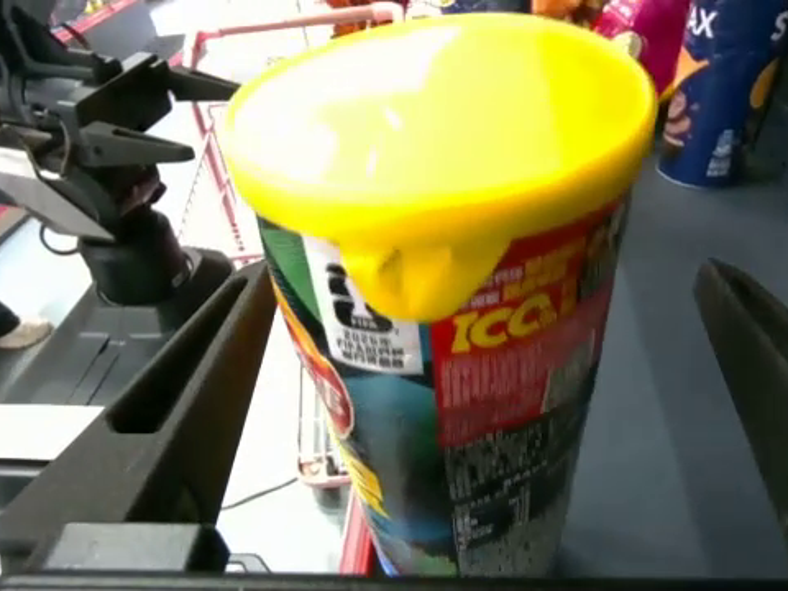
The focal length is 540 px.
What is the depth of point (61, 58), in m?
0.406
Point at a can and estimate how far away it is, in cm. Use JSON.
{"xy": [439, 350], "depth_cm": 8.4}
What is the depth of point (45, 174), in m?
0.428
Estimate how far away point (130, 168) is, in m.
0.467
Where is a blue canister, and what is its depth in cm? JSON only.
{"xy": [737, 30], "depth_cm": 34.1}
